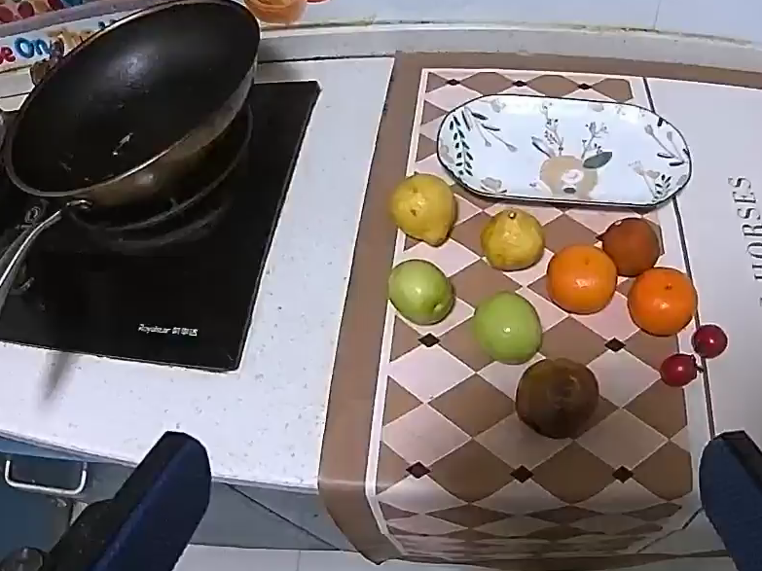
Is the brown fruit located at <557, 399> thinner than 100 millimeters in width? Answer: yes
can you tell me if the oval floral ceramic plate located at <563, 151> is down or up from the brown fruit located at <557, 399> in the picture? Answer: up
